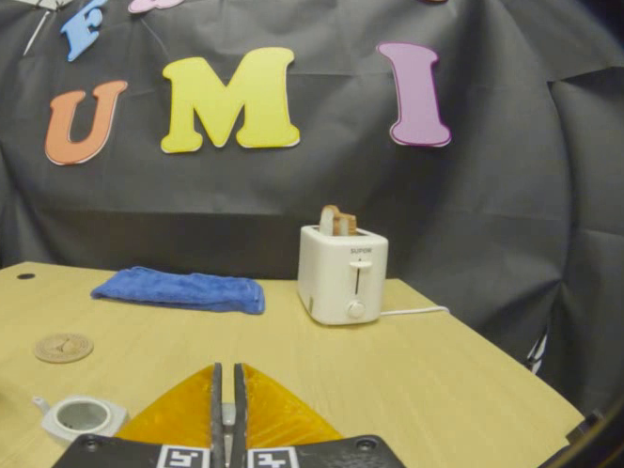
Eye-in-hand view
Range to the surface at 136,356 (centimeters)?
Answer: approximately 32.1 cm
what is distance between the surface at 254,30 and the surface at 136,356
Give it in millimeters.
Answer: approximately 895 mm
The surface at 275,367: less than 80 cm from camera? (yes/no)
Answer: yes
